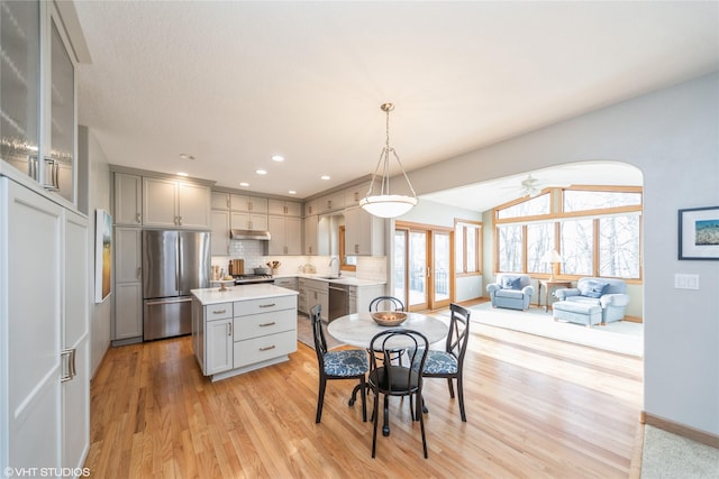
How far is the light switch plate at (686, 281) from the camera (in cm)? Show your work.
Edges: (674, 281), (699, 282)
Physical size ≈ 19.2 cm
Apparent size = sqrt((699 - 674)^2 + (282 - 281)^2) = 25 px
Focal length ≈ 280 px
Depth = focal length * physical size / apparent size = 280 * 19.2 / 25 = 215.0 cm
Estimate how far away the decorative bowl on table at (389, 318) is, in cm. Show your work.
Edges: (371, 317), (407, 317)
Physical size ≈ 32.4 cm
Apparent size = 407 - 371 = 36 px
Depth = focal length * physical size / apparent size = 280 * 32.4 / 36 = 252.0 cm
